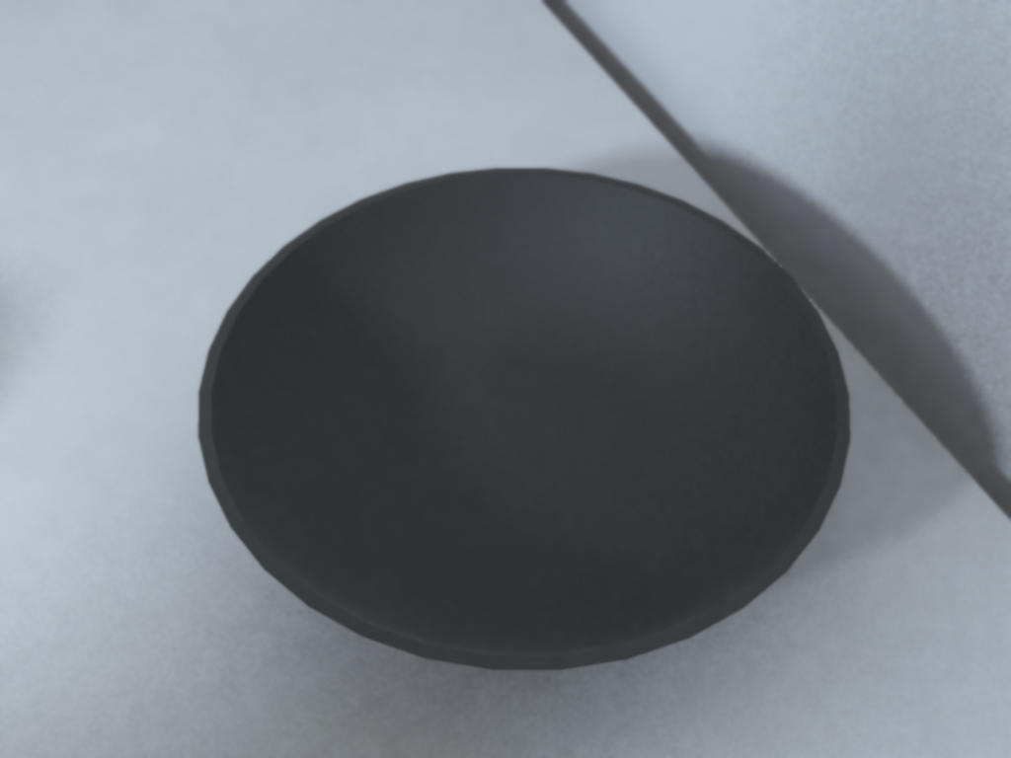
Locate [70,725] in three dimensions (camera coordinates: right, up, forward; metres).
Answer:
(-0.095, -0.076, 0.246)

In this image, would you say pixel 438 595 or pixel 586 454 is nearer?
pixel 438 595

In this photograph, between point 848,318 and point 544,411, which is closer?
point 544,411

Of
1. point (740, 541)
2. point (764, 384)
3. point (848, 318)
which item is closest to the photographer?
point (740, 541)

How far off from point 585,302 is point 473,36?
6.03 inches

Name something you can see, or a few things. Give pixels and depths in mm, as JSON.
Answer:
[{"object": "bowl", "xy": [523, 418], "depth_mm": 297}]

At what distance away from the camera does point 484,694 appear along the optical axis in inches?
9.88

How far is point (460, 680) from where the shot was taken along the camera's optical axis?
0.831 ft

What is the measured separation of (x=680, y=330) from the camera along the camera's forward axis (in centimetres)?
30.4

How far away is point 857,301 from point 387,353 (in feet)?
0.460

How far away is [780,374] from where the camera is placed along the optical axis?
281 millimetres

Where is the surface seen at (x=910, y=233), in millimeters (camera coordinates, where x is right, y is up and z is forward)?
(109, 39, 302)

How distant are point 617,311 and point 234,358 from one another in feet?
0.346

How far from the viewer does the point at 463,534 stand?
273 millimetres

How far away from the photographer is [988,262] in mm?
278

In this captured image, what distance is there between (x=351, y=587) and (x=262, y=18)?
26.3 centimetres

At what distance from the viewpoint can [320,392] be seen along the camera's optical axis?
0.956 ft

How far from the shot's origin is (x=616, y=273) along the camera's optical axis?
31.3 cm
